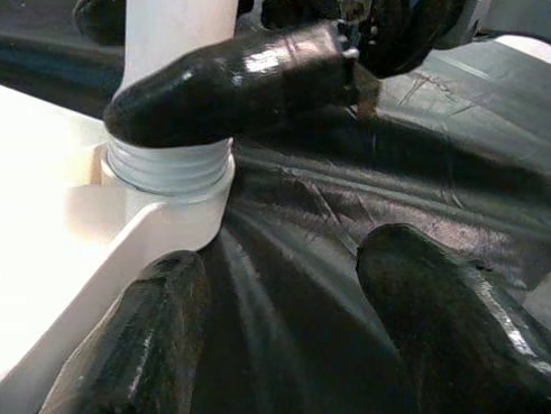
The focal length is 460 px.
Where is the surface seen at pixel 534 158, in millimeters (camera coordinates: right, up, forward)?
(168, 31, 307)

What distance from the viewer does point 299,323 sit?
18.0 centimetres

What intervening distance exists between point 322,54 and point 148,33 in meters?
0.052

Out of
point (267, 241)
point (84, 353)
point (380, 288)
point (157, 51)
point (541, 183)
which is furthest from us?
point (541, 183)

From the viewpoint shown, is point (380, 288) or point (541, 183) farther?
point (541, 183)

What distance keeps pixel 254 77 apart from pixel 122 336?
74 millimetres

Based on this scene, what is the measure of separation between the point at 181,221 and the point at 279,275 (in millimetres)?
51

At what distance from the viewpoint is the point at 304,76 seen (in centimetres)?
11.9

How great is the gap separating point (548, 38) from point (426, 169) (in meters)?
0.099

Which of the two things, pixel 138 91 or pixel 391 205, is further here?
pixel 391 205

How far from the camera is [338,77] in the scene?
124mm

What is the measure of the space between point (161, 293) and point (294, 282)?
126mm

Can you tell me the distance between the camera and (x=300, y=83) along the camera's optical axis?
0.120m

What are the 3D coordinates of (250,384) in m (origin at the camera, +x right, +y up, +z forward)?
(-0.009, -0.061, 0.156)

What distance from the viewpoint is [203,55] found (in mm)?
115

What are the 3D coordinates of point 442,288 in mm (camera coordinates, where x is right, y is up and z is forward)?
(26, -13, 74)

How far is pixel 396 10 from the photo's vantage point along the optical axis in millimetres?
154

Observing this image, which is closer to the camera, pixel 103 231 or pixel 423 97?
pixel 103 231

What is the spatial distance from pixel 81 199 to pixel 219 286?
0.064m

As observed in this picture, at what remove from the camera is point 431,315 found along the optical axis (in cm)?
7.5

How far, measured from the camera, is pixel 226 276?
0.628ft

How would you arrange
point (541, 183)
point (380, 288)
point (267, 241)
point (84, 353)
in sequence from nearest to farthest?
1. point (84, 353)
2. point (380, 288)
3. point (267, 241)
4. point (541, 183)

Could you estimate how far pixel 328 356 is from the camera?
170 millimetres
